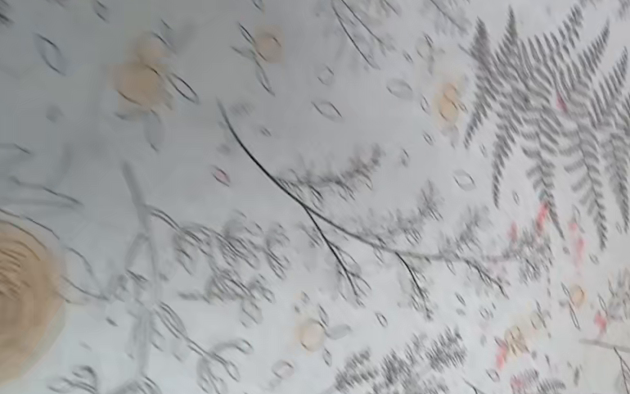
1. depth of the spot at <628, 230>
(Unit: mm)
272
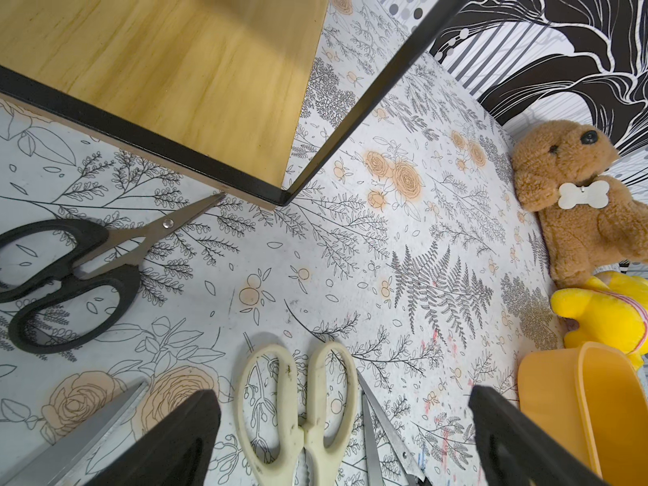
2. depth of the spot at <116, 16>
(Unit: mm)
179
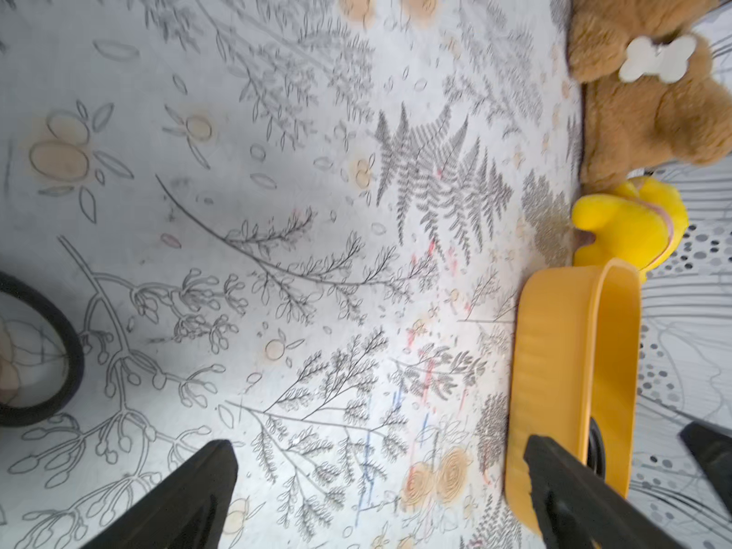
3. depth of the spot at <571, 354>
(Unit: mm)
232
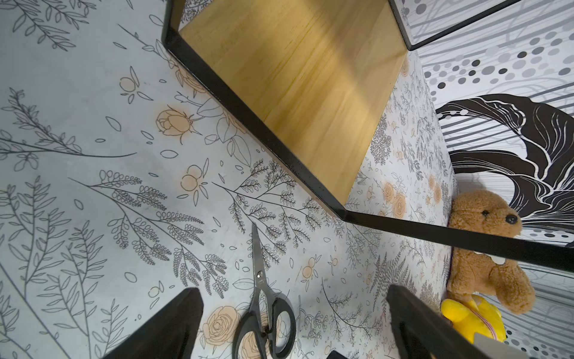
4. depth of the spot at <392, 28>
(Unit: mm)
284
